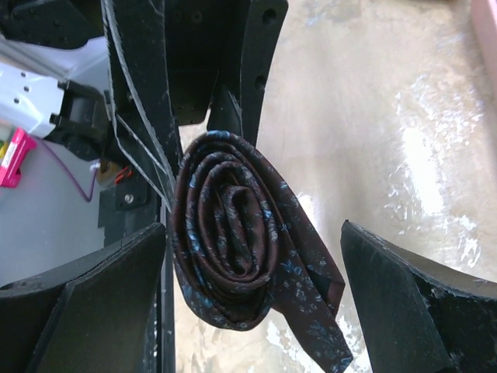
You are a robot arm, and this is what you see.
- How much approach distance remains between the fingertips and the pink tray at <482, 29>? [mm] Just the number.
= 230
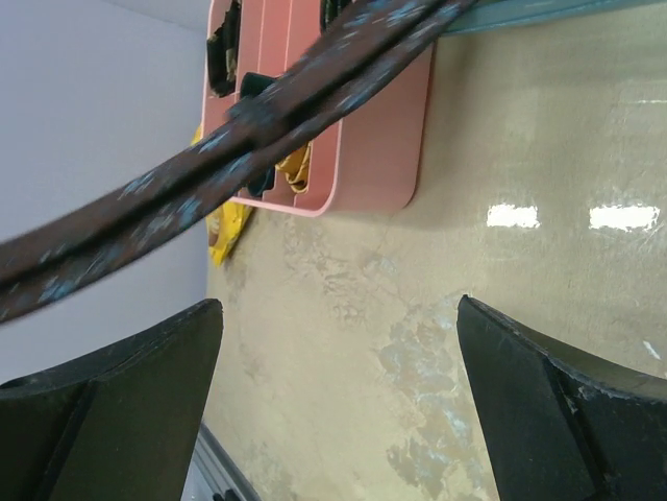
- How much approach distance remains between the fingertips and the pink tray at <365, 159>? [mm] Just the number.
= 147
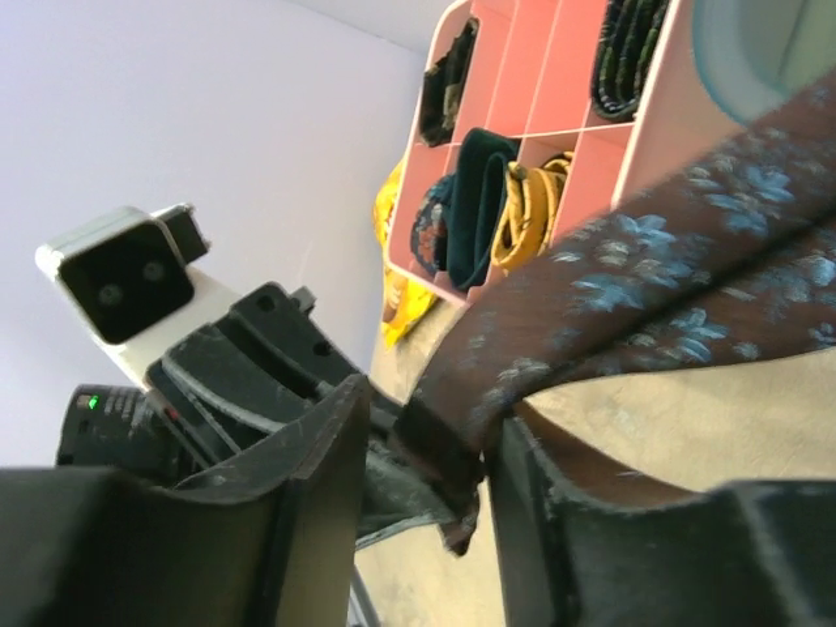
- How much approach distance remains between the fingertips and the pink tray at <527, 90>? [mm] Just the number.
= 267
